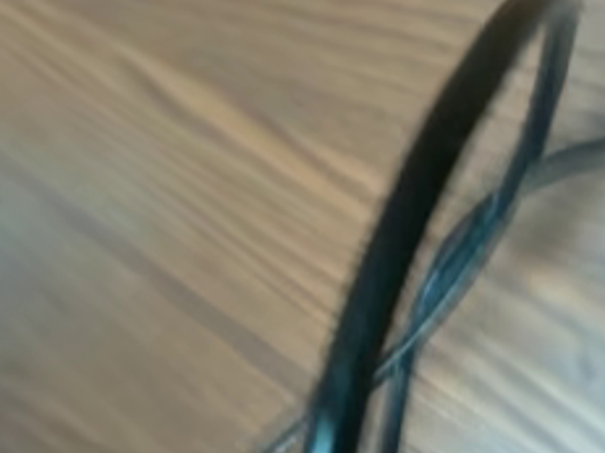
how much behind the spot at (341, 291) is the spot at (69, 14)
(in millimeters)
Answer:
Roughly 70 millimeters farther from the camera.
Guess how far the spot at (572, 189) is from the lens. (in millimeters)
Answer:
It's about 209 millimeters away.
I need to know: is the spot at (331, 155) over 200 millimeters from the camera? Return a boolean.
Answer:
true
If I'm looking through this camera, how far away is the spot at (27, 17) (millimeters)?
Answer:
Around 351 millimeters.
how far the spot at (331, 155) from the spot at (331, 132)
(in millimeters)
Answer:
They're about 7 millimeters apart.
